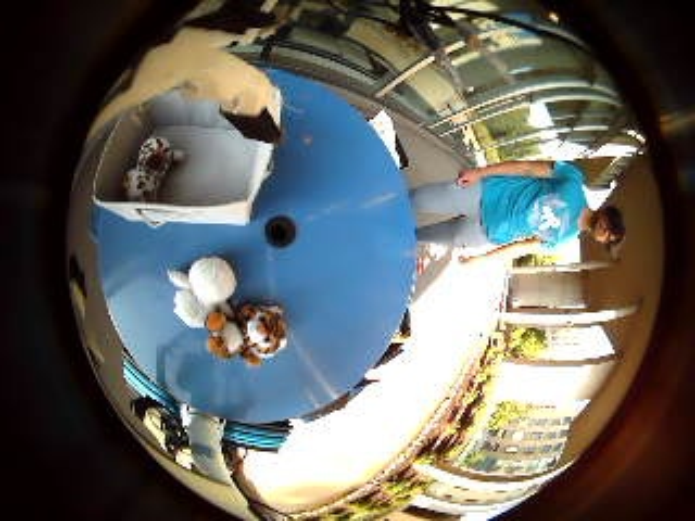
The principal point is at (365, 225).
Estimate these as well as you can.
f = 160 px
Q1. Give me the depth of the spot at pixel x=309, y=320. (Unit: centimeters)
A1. I'd estimate 36.6 cm.

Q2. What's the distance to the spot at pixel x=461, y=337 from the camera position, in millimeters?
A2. That's 2843 mm.

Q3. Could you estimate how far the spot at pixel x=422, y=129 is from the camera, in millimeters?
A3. It's about 1937 mm away.

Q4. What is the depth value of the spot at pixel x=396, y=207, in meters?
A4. Roughly 0.582 m.

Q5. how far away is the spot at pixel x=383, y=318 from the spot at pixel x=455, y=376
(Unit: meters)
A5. approx 3.998 m

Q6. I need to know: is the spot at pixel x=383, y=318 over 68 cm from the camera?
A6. Nope

